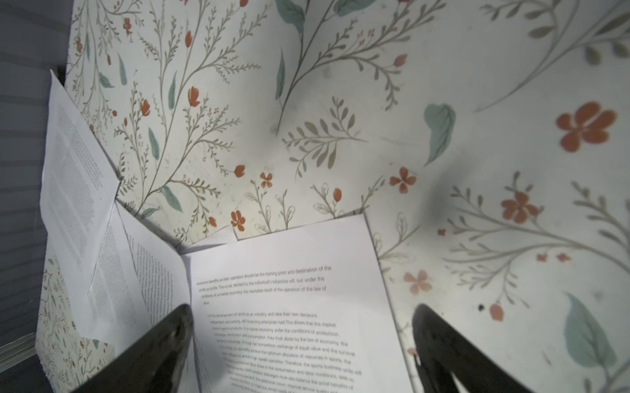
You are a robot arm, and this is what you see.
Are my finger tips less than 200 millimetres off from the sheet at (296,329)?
Yes
